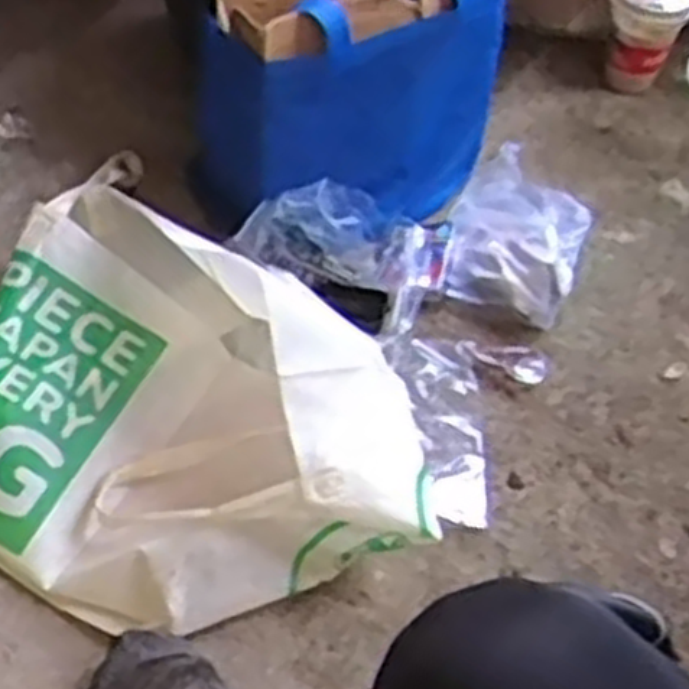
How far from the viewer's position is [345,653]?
84.3cm

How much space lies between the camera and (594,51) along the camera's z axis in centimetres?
128.0

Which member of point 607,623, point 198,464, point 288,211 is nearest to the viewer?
point 607,623

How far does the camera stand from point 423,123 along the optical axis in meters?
1.067

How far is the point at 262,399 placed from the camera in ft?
3.269

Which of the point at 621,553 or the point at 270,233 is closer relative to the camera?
the point at 621,553

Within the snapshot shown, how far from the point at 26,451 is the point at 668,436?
1.801 ft

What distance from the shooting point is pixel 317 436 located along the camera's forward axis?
82.1 cm

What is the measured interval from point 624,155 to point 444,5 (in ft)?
1.104

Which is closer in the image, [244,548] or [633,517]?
[244,548]

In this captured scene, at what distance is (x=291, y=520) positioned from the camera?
0.823 meters

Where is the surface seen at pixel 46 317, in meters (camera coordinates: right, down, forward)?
(-0.250, -0.023, 0.936)

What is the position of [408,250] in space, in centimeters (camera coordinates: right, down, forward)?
(5.8, -8.7, 107.0)

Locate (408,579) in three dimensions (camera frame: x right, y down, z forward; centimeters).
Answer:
(5.0, 18.7, 89.4)

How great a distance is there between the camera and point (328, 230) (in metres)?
1.049

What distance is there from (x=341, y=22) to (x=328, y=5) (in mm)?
19

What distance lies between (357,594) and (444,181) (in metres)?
0.442

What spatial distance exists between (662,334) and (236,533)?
482mm

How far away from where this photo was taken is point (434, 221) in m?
1.146

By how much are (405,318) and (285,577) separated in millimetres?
294

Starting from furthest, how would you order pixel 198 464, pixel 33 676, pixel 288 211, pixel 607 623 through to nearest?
pixel 288 211 > pixel 198 464 > pixel 33 676 > pixel 607 623

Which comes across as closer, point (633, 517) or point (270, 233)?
point (633, 517)

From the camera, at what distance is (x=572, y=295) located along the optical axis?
1122 mm
